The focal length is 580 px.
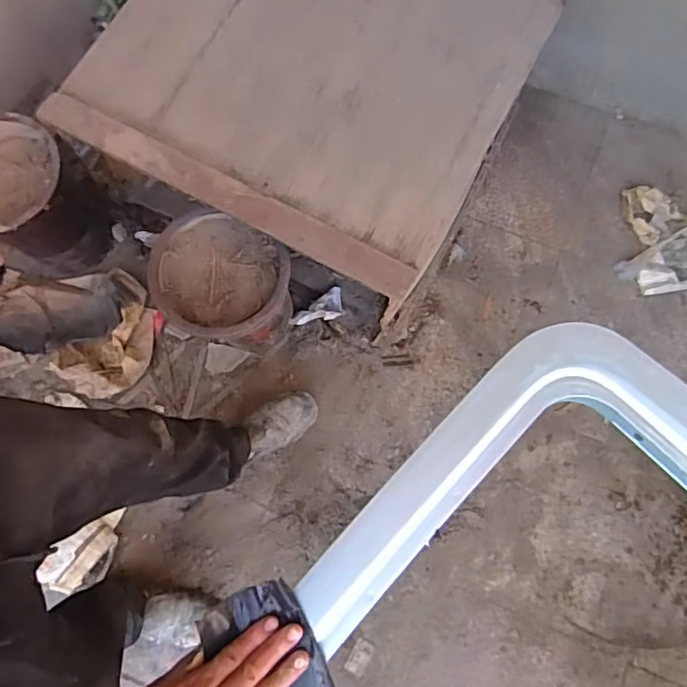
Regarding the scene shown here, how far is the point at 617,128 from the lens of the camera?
1441 mm

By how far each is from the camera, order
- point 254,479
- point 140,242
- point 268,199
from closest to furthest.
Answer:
1. point 268,199
2. point 254,479
3. point 140,242

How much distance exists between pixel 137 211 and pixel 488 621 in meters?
1.219

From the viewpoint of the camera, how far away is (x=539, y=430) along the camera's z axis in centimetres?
127.6

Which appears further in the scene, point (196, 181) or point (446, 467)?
point (196, 181)

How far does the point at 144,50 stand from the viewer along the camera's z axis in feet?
3.455

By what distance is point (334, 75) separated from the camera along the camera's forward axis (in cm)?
101.3

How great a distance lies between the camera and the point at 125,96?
3.376ft

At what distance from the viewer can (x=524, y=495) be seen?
124.3 cm

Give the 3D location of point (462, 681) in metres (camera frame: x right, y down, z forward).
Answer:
(0.241, 0.683, 1.164)

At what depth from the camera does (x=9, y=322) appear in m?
1.365

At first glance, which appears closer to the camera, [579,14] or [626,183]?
[579,14]

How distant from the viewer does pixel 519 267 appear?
4.511 ft

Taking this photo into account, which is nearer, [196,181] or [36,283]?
[196,181]

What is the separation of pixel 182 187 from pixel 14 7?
75.1cm

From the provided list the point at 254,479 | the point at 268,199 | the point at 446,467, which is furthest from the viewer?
the point at 254,479

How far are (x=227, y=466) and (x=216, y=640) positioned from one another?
52.6 centimetres

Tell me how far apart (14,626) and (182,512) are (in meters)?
0.714

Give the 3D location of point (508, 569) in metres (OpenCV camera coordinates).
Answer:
(0.347, 0.475, 1.208)

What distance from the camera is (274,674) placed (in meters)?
0.561

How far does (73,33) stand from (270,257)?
0.852 meters

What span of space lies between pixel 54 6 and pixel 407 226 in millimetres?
1060

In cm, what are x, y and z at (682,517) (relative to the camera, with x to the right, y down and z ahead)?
(73.5, 37.7, 122.6)
